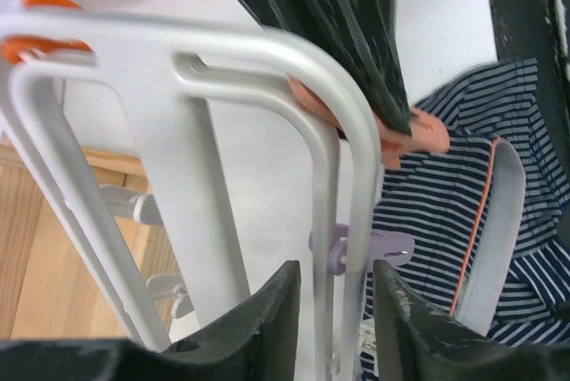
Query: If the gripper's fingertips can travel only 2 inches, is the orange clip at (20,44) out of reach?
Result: Yes
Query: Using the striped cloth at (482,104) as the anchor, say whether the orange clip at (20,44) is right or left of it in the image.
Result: Left
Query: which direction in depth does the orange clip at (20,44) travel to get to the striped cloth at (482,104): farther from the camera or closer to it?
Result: Farther
